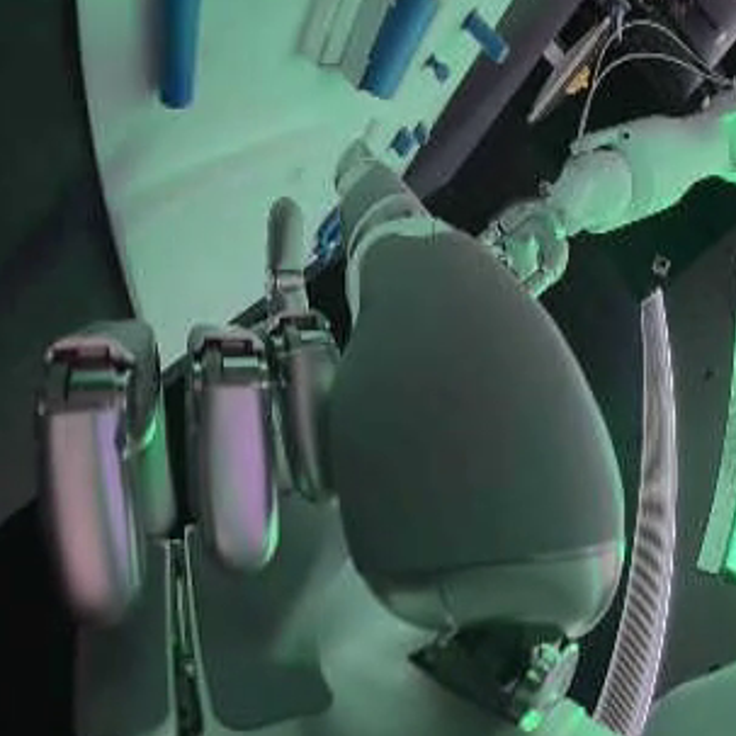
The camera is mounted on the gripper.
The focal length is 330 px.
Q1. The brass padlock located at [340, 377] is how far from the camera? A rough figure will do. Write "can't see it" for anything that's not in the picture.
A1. can't see it

